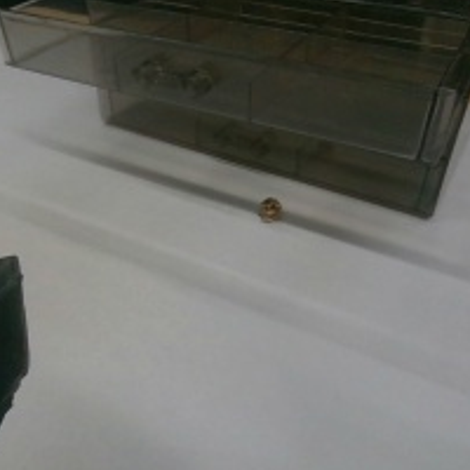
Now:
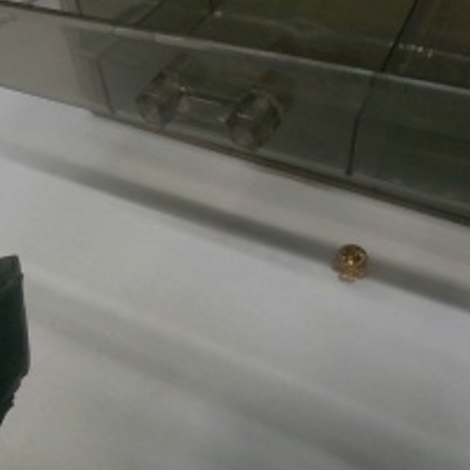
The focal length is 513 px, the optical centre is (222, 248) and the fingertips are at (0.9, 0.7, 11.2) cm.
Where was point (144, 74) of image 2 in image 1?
[139, 60]
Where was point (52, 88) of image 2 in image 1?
[84, 77]
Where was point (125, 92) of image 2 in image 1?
[127, 69]
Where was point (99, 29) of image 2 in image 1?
[115, 34]
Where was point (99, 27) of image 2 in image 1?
[115, 32]
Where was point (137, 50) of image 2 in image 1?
[137, 51]
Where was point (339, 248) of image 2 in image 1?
[262, 201]
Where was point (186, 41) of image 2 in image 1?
[162, 39]
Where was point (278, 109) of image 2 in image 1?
[209, 79]
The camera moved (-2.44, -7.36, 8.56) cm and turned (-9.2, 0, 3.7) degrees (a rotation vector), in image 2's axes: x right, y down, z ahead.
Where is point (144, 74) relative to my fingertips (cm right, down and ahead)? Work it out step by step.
In image 1: (139, 60)
Lens distortion: small
Without the rotation = (139, 60) rotated by (9.2, 0, -3.7) degrees = (117, -34)
Shift in y = -34 - 74 = -108 px
Pixels from centre = -34 - 248 = -282 px
Depth = (focal length * move down - pixels from centre * move ahead) / shift = (513 * (-7.36) - (-282) * 8.56) / (-108) = (-3775.68 - (-2413.92)) / (-108) = -1361.76 / (-108) = 12.6 cm
Right of the camera = (x - centre x) * depth / focal length = (144 - 222) * 12.6 / 513 = -1.9 cm
Down from the camera = (y - centre y) * depth / focal length = (74 - 248) * 12.6 / 513 = -4.3 cm
From the fingertips = (right, down, depth) - fingertips = (-1.9, -4.3, 12.6) - (0.9, 0.7, 11.2) = (-2.8, -5.0, 1.4) cm
Is that point where the fingertips would close? no
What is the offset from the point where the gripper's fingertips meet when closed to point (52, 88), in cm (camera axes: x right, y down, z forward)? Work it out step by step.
In image 1: (84, 77)
Lens distortion: small
Without the rotation = (84, 77) rotated by (9.2, 0, -3.7) degrees = (60, -10)
Shift in y = -10 - 88 = -98 px
Pixels from centre = -10 - 248 = -258 px
Depth = (focal length * move down - pixels from centre * move ahead) / shift = (513 * (-7.36) - (-258) * 8.56) / (-98) = (-3775.68 - (-2208.48)) / (-98) = -1567.2 / (-98) = 16.0 cm
Right of the camera = (x - centre x) * depth / focal length = (52 - 222) * 16.0 / 513 = -5.3 cm
Down from the camera = (y - centre y) * depth / focal length = (88 - 248) * 16.0 / 513 = -5.0 cm
From the fingertips = (right, down, depth) - fingertips = (-5.3, -5.0, 16.0) - (0.9, 0.7, 11.2) = (-6.2, -5.7, 4.8) cm
Is that point where the fingertips would close? no
